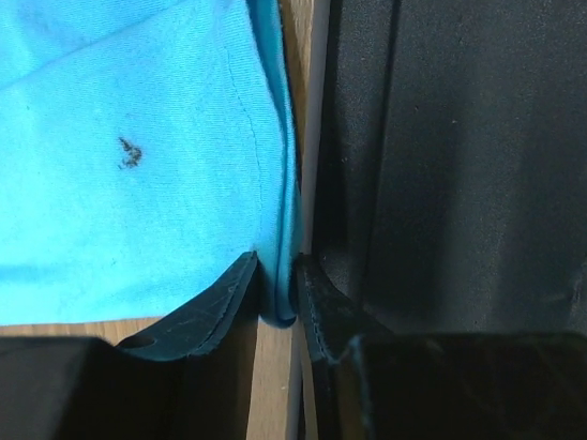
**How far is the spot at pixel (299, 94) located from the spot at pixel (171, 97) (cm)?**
Approx. 4.5 centimeters.

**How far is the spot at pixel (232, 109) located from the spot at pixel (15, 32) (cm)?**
Approx. 9.4 centimeters.

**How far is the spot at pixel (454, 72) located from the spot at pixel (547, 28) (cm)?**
Approx. 2.4 centimeters.

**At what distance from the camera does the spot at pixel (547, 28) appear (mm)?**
Approx. 105 millimeters.

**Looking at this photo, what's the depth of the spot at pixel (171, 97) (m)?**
Approx. 0.144 meters.

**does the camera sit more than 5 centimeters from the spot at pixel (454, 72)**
Yes.

